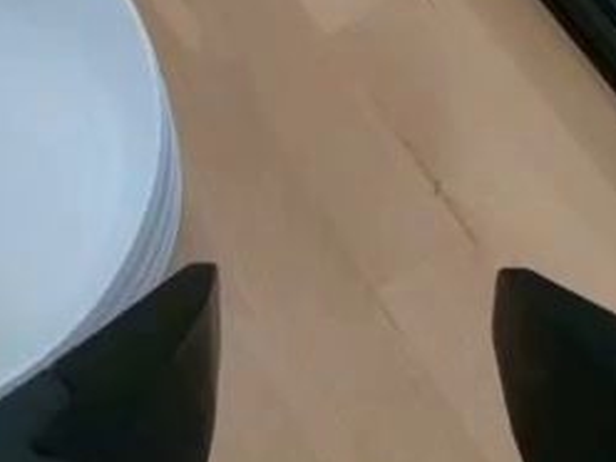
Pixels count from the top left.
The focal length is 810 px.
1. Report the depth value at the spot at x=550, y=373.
8.9 cm
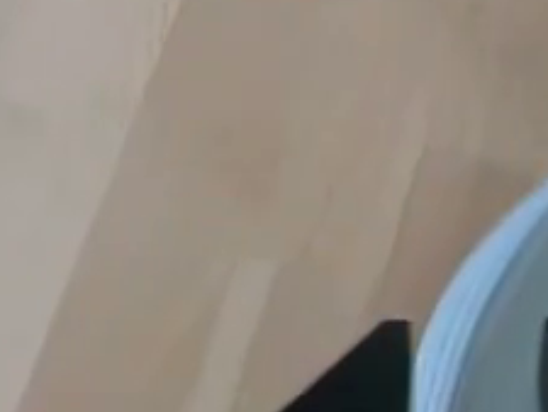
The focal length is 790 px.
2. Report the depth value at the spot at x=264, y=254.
25.5 cm
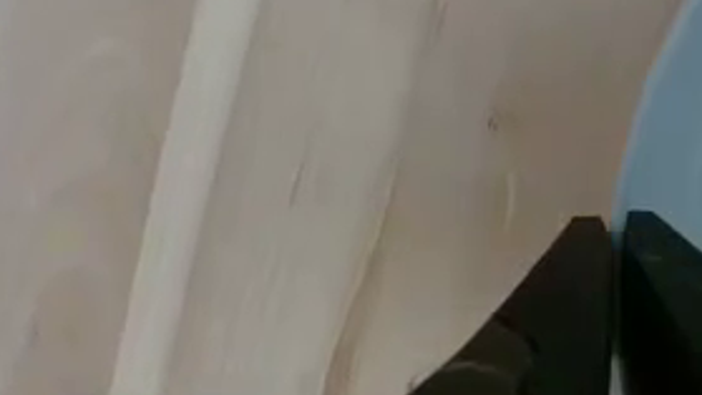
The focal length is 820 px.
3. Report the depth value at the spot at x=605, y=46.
15.3 cm
